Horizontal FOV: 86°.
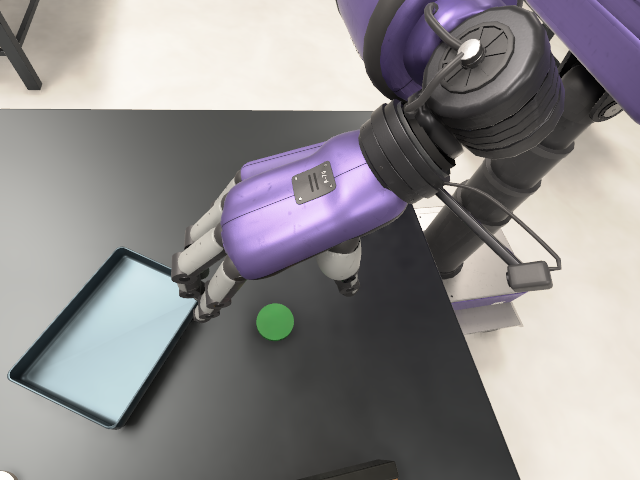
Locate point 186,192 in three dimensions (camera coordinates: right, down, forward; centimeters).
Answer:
(-25.7, -9.1, 66.2)

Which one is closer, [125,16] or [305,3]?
[125,16]

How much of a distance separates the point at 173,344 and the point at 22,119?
0.57 m

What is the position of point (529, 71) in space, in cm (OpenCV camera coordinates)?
(12.8, -10.3, 21.1)

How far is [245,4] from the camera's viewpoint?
2463 millimetres

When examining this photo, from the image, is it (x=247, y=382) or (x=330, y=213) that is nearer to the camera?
(x=330, y=213)

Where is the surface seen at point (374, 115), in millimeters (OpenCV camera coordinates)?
(45, -103, 285)

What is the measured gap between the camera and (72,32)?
6.569 feet

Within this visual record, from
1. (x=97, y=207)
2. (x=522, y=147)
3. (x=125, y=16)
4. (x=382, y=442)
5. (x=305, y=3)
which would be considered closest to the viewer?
(x=522, y=147)

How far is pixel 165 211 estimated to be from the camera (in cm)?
63.3

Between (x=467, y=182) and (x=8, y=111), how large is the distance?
1086 millimetres

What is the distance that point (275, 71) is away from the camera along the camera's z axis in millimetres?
2127

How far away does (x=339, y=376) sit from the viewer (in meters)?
0.54

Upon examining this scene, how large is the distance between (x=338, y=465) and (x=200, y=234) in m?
0.37

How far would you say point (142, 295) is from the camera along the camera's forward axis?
546 millimetres

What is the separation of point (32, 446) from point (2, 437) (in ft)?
0.13

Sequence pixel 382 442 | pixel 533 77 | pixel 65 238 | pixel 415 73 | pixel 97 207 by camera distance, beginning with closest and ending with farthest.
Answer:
pixel 533 77, pixel 415 73, pixel 382 442, pixel 65 238, pixel 97 207

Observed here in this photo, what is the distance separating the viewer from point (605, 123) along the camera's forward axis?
2.44 m

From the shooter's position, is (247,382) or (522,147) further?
(247,382)

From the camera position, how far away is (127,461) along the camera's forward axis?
44.0 cm

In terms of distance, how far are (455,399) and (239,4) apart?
2821 millimetres

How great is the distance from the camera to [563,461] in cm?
124.4

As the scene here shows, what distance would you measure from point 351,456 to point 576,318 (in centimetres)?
155.9
